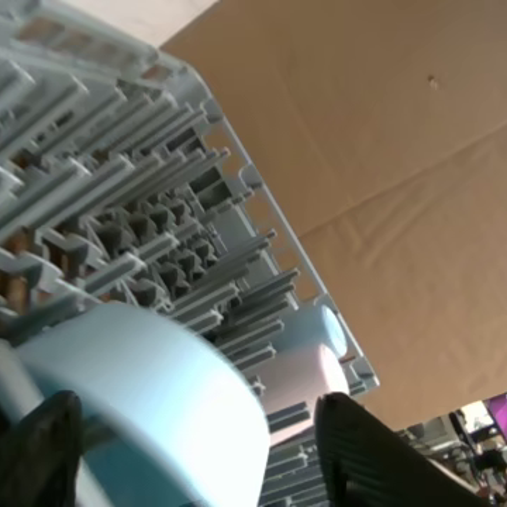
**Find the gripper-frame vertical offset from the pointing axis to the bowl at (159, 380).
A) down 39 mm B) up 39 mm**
A

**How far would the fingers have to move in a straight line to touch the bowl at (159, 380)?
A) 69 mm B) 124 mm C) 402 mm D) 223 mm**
A

